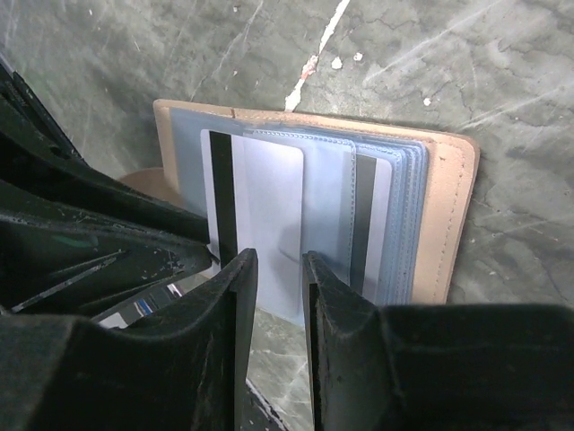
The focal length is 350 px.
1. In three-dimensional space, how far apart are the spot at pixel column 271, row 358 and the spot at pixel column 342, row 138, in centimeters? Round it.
15
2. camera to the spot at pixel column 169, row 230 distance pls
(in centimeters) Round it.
18
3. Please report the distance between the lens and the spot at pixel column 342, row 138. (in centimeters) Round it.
13
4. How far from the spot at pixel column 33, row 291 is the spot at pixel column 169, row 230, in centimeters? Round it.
6
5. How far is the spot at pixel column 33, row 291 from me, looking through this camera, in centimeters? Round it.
14
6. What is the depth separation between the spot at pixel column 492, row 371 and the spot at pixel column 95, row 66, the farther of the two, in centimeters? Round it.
20
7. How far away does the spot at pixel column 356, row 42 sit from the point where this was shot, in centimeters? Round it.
12
